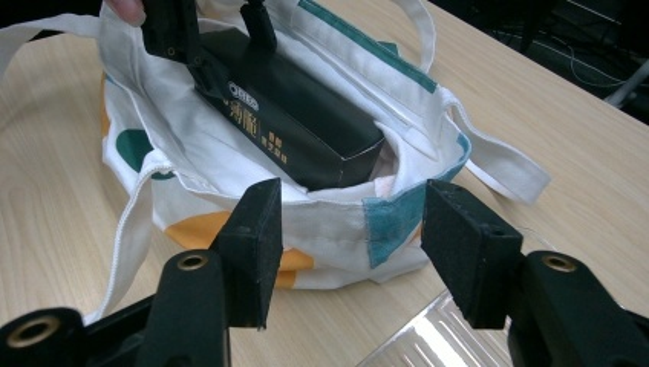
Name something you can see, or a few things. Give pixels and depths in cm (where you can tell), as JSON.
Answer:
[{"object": "black box", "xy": [302, 127], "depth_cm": 22.9}, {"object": "clear tray", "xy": [417, 340]}, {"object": "white tote bag", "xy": [337, 219], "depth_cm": 14.6}]

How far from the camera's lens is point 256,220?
7.7cm

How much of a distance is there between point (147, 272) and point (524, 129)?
1.180 ft

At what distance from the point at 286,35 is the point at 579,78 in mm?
1670

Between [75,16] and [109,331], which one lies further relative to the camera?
[75,16]

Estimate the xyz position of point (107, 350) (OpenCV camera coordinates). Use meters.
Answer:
(-0.040, 0.031, 0.061)

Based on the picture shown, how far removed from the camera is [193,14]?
0.720 feet

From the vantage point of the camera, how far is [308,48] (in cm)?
28.2

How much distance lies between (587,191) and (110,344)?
358 mm

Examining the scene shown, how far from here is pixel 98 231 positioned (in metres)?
0.24

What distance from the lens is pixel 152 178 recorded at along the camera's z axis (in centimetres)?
23.4

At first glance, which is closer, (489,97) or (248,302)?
(248,302)

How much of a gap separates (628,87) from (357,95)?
1.58 meters

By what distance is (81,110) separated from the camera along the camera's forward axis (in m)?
0.31

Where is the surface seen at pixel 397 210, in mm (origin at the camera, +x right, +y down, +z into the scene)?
(32, 11, 141)

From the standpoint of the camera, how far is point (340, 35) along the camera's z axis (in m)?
0.26

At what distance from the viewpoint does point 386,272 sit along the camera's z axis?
0.723ft

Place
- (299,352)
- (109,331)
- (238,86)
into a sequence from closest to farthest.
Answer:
(109,331) < (299,352) < (238,86)
